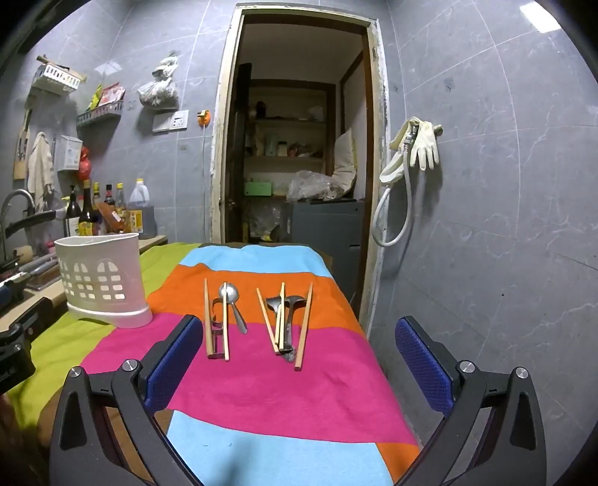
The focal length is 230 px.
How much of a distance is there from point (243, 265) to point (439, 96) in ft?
2.998

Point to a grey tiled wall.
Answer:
(505, 224)

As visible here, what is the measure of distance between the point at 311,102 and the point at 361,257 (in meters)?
1.743

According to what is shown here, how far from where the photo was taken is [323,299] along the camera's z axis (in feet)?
1.270

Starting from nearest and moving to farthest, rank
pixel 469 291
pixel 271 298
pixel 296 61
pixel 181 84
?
pixel 271 298
pixel 469 291
pixel 181 84
pixel 296 61

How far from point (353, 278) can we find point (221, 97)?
1.271 metres

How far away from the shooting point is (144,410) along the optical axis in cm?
4.2

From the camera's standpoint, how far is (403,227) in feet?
3.181

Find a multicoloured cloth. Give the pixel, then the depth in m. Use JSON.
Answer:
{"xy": [262, 381], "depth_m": 0.200}

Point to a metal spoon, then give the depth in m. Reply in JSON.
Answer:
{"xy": [233, 299], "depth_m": 0.371}

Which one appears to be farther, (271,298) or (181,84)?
(181,84)

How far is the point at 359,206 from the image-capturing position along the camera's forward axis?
1368 mm

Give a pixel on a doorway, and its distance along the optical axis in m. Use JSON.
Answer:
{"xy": [295, 131], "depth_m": 2.051}

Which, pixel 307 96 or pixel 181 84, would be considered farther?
pixel 307 96

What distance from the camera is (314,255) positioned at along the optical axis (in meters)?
0.616

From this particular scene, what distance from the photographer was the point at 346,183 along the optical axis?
1.653 m

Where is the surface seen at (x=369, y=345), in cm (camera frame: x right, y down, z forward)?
(9.8, 13.0, 28.2)

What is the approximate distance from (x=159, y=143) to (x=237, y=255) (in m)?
0.684

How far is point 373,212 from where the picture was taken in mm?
1009

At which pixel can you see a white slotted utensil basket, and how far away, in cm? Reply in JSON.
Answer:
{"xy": [105, 279], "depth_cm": 23.2}

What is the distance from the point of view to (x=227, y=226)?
1019 millimetres

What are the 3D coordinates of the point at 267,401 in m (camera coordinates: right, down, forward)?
(-0.027, 0.137, 0.175)
